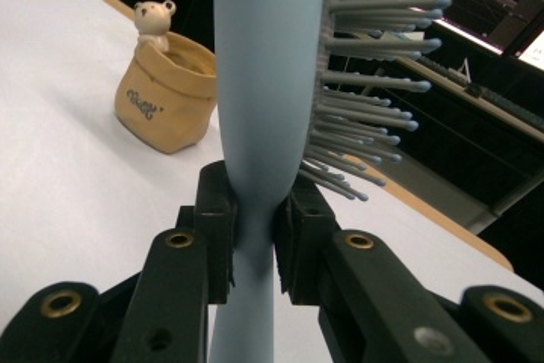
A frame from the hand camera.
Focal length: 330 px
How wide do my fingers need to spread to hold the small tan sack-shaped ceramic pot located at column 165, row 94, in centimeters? 7.4 centimetres
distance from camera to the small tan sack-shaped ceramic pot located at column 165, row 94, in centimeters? 24.9 centimetres
